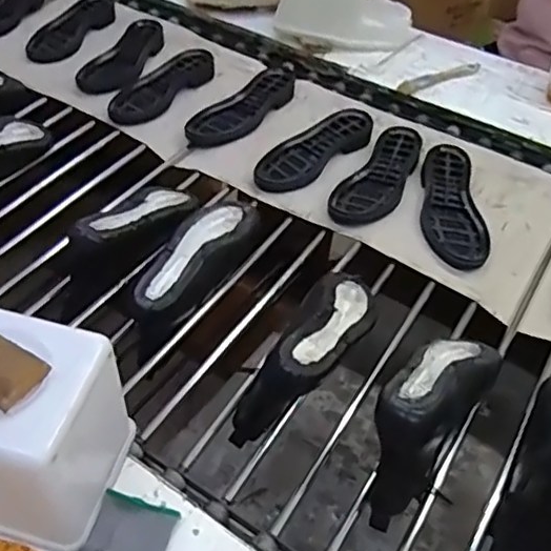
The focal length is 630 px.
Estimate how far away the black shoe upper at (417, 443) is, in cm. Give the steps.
Edge pixels: (486, 345), (369, 525)
True size: about 23.0 cm
Size in pixels = sqrt((486 - 369)^2 + (525 - 345)^2) = 215 px
Distance from the camera = focal length * true size / size in pixels = 630 * 23.0 / 215 = 67.4 cm
